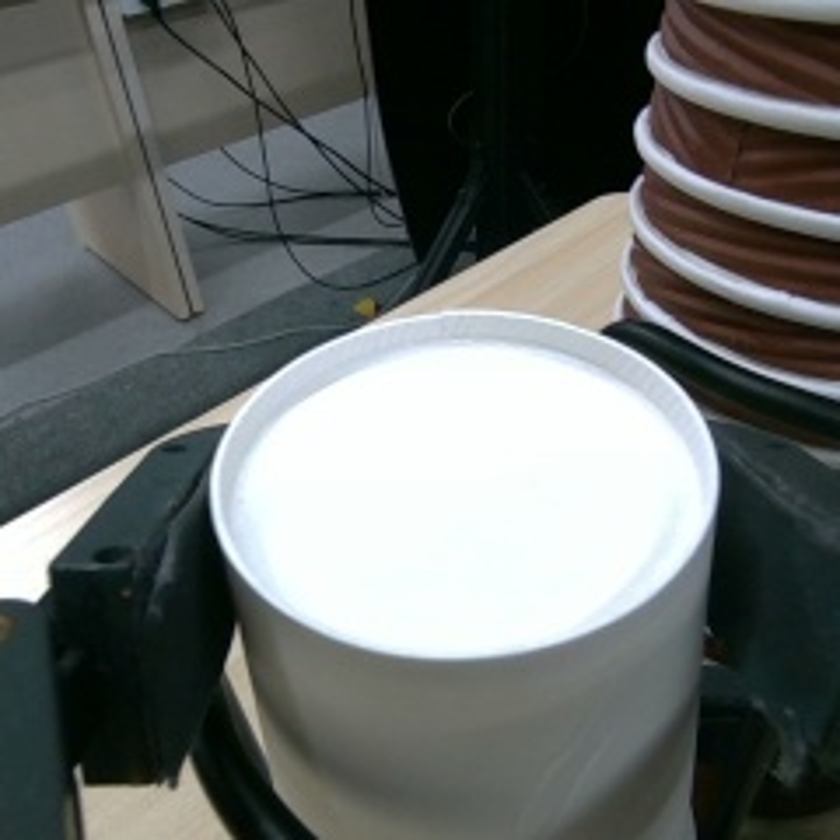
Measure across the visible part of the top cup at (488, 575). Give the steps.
Actual size ≈ 4.8 cm
Endpoints: (229, 575), (705, 575)
Size in the image = 705 − 229 = 476 px
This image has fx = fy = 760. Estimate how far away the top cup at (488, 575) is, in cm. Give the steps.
Distance = focal length × actual size / size in the image = 760 × 4.8 / 476 = 7.7 cm
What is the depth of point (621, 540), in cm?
7.9
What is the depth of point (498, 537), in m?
0.081
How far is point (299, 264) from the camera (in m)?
1.805
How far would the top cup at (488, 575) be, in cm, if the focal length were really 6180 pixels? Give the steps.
Distance = focal length × actual size / size in the image = 6180 × 4.8 / 476 = 62.3 cm
